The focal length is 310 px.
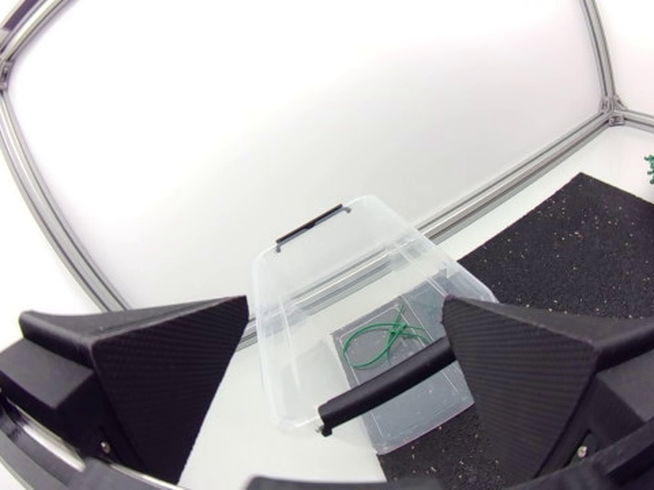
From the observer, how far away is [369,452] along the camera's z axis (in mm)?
312

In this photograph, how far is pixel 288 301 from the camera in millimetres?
435

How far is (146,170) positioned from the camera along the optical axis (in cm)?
44.5

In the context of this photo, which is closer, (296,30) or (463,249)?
(296,30)

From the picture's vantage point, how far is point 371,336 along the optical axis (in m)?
0.448

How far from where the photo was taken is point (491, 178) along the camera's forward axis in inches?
22.84

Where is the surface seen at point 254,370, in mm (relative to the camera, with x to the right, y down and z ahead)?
(-134, 230, 520)

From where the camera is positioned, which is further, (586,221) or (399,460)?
(586,221)

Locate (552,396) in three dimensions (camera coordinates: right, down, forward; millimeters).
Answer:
(40, 29, 40)

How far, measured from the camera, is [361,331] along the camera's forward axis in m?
0.466

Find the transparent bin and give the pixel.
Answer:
[278,306]

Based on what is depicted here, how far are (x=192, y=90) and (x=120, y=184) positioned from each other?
0.205 m

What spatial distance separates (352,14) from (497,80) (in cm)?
32.7

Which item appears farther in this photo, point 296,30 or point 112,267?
point 112,267

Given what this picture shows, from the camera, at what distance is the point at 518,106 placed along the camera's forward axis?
52.5cm

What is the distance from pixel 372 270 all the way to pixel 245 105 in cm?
36.1

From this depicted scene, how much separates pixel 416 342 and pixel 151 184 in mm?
484

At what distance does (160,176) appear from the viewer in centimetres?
45.5
